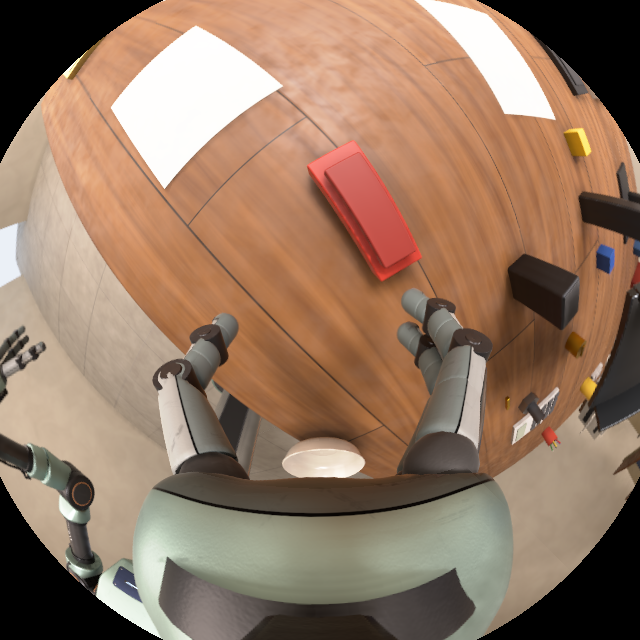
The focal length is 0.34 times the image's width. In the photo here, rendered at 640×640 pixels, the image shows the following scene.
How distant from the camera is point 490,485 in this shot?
2.2 centimetres

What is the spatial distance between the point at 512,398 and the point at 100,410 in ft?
11.633

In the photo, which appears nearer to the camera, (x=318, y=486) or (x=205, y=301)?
(x=318, y=486)

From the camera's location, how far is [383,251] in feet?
0.565

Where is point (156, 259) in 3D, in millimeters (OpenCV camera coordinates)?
(-214, -79, 216)

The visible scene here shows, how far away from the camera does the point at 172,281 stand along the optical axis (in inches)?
9.10

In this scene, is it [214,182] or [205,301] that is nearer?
[214,182]

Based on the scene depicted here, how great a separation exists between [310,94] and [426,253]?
22.5 cm

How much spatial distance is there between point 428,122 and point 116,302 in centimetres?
183.0

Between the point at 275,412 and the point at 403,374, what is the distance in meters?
0.219

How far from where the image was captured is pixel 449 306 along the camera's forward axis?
9.4 cm

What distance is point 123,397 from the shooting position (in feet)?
5.075

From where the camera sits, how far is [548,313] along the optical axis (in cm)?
16.3

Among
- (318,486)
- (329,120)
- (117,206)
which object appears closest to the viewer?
(318,486)

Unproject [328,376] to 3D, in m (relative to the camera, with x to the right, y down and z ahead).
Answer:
(0.012, 0.081, 0.299)

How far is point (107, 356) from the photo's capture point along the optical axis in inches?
50.65

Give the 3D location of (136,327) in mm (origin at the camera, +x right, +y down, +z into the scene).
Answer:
(-1314, 54, 1143)

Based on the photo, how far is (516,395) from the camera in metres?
0.359

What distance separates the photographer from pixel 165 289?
236mm

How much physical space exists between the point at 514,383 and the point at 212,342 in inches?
22.54

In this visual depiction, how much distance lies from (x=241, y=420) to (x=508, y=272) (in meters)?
0.939

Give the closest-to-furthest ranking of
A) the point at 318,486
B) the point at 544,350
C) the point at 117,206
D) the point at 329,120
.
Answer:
the point at 318,486 → the point at 329,120 → the point at 117,206 → the point at 544,350

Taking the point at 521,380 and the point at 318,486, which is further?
the point at 521,380
